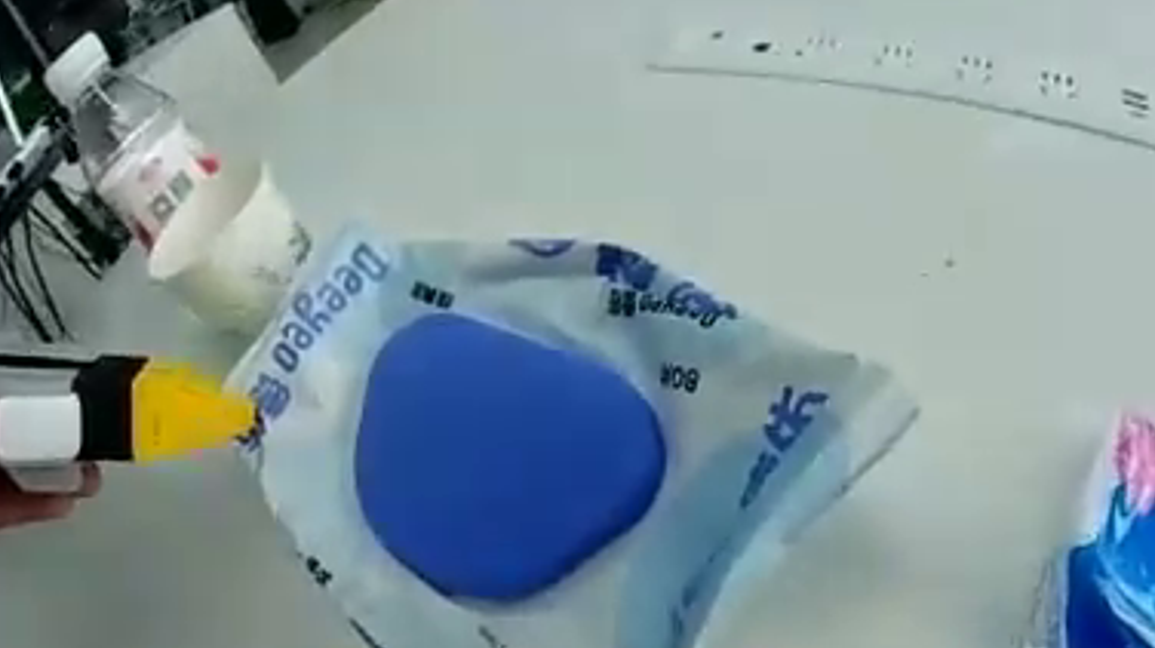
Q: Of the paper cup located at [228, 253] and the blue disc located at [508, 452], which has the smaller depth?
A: blue disc
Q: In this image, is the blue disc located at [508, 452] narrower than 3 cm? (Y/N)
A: N
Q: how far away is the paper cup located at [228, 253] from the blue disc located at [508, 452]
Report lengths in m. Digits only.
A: 0.136
